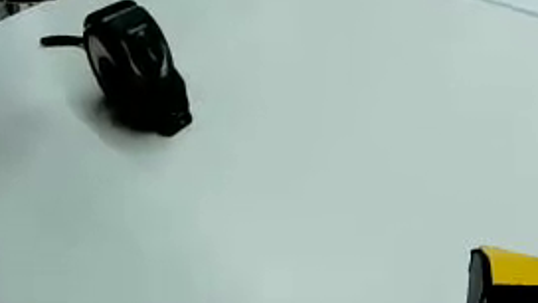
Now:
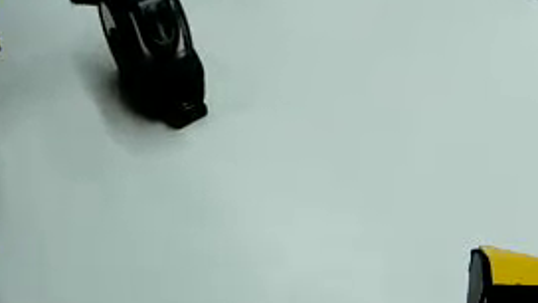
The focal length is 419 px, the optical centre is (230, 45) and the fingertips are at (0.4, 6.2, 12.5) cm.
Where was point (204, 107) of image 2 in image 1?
[190, 116]
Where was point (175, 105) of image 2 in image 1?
[165, 115]
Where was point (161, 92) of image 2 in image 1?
[153, 105]
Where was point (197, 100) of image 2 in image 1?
[183, 109]
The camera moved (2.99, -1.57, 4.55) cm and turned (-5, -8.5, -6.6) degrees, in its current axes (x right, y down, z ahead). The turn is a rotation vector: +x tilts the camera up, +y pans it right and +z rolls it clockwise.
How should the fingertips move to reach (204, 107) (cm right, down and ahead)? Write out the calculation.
In image 1: (190, 116)
Lens distortion: small
Corrected for the turn = (190, 116) rotated by (5, 8.5, 6.6) degrees = (247, 77)
Shift in x = 247 − 204 = 43 px
Pixels from centre = 247 − 230 = 17 px
Depth = (focal length × move right − pixels from centre × move ahead) / shift = (419 × 2.99 − 17 × 4.55) / 43 = (1252.81 − 77.35) / 43 = 1175.46 / 43 = 27.3 cm
Right of the camera = (x − centre x) × depth / focal length = (204 − 230) × 27.3 / 419 = -1.7 cm
Down from the camera = (y − centre y) × depth / focal length = (107 − 45) × 27.3 / 419 = 4.0 cm
Offset = (right, down, depth) − fingertips = (-1.7, 4.0, 27.3) − (0.4, 6.2, 12.5) = (-2.1, -2.2, 14.8) cm
Between the fingers? no
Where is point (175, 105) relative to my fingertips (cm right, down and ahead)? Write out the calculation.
In image 1: (165, 115)
Lens distortion: small
Corrected for the turn = (165, 115) rotated by (5, 8.5, 6.6) degrees = (223, 73)
Shift in x = 223 − 175 = 48 px
Pixels from centre = 223 − 230 = -7 px
Depth = (focal length × move right − pixels from centre × move ahead) / shift = (419 × 2.99 − (-7) × 4.55) / 48 = (1252.81 − (-31.85)) / 48 = 1284.66 / 48 = 26.8 cm
Right of the camera = (x − centre x) × depth / focal length = (175 − 230) × 26.8 / 419 = -3.5 cm
Down from the camera = (y − centre y) × depth / focal length = (105 − 45) × 26.8 / 419 = 3.8 cm
Offset = (right, down, depth) − fingertips = (-3.5, 3.8, 26.8) − (0.4, 6.2, 12.5) = (-3.9, -2.4, 14.3) cm
Between the fingers? no
